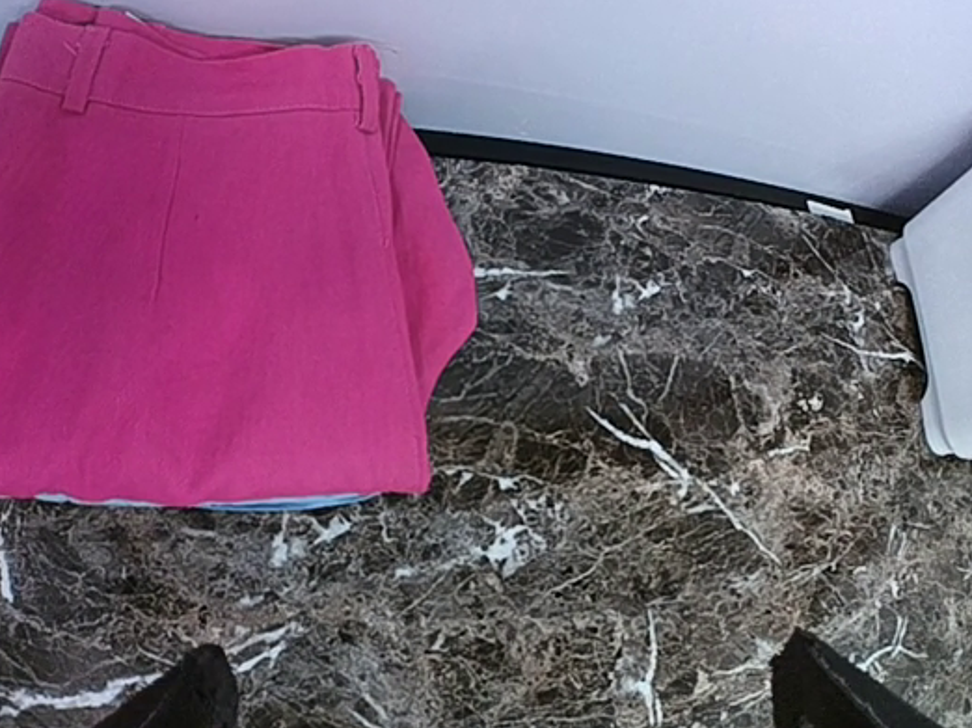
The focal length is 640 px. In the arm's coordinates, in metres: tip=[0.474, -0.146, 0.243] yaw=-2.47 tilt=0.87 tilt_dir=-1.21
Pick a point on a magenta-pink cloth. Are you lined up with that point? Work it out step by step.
Magenta-pink cloth: pixel (200, 291)
Going straight down, the gripper lands at: (348, 623)
Offset right in the image ≈ -0.082 m
Offset up in the image ≈ 0.137 m
Image right, in the arm's axes = (cos(yaw), sin(yaw)) = (cos(-2.47), sin(-2.47)) = (-0.783, -0.622)
Image up, in the arm's axes = (-sin(yaw), cos(yaw)) = (0.622, -0.783)
Move = offset right * image right + offset up * image up = -0.082 * (-0.783, -0.622) + 0.137 * (0.622, -0.783) = (0.149, -0.056) m
Target = tip + move = (0.474, -0.146) + (0.149, -0.056) = (0.623, -0.202) m
Distance to move = sqrt(0.149^2 + (-0.056)^2) = 0.159 m
Lined up (within 0.02 m)? 0.159 >= 0.02, so no
